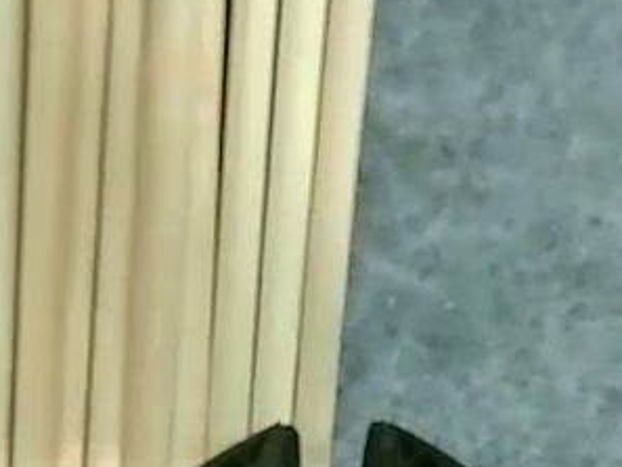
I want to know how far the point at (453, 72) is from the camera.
12.5 centimetres
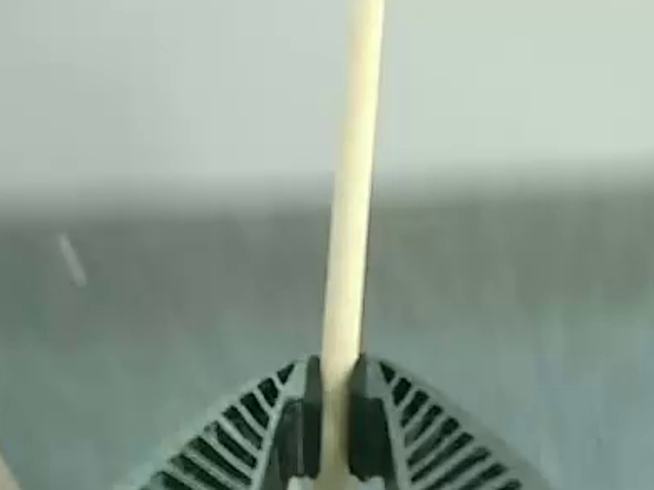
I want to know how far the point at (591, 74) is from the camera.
44.0 centimetres
